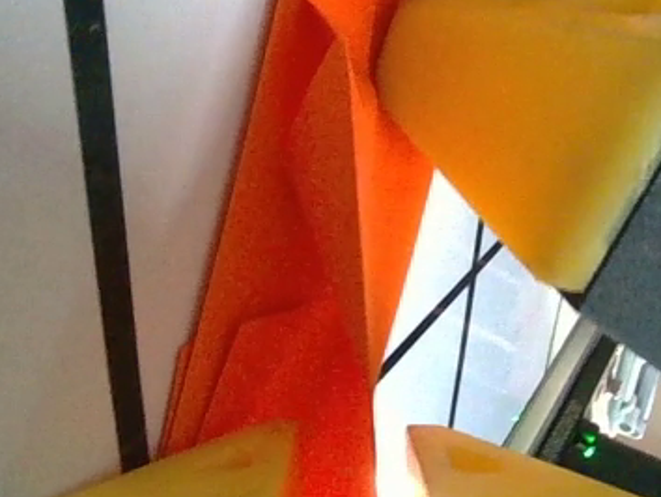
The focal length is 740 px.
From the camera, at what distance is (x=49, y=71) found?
0.057m

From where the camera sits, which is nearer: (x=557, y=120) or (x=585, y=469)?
(x=557, y=120)

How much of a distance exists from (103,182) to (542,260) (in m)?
0.051

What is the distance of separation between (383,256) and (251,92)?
0.139 feet

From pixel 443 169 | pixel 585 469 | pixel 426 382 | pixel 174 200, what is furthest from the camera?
pixel 585 469

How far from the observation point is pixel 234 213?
8.2 cm

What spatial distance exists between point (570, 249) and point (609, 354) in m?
0.346

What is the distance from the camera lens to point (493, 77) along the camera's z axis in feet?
0.284

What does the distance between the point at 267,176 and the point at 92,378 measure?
29mm

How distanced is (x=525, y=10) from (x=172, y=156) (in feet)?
0.144

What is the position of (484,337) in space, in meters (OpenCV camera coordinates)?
(0.041, 0.023, 0.198)

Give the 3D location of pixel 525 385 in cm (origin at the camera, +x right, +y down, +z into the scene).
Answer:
(7.0, 4.9, 26.9)

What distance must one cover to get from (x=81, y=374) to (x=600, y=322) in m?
0.060

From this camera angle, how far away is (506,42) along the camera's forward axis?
84mm

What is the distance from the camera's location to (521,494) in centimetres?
7.4

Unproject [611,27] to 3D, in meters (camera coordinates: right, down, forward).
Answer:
(0.030, -0.024, 0.078)

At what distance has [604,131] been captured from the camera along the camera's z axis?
0.079 metres

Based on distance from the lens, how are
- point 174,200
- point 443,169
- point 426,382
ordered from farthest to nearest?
point 426,382
point 443,169
point 174,200

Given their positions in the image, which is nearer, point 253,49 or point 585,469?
point 253,49

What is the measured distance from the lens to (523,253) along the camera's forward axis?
9.0 centimetres

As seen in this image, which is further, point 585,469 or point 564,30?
point 585,469

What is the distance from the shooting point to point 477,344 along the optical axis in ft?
0.632

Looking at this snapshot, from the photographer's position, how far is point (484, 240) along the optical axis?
0.172 metres
